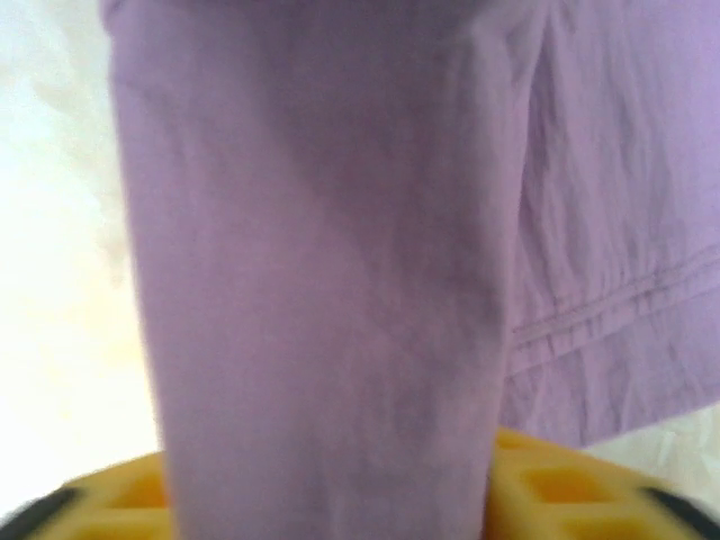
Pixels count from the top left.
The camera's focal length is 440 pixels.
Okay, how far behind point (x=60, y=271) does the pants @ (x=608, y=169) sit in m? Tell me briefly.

by 0.050 m

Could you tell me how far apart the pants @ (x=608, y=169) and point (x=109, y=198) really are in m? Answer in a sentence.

They're about 0.155 m apart.

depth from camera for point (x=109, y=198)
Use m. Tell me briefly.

Around 0.105 m.

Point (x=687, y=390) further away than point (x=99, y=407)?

yes

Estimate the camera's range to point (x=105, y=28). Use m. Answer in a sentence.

The camera is 0.100 m from point (x=105, y=28).

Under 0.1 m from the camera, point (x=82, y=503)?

yes

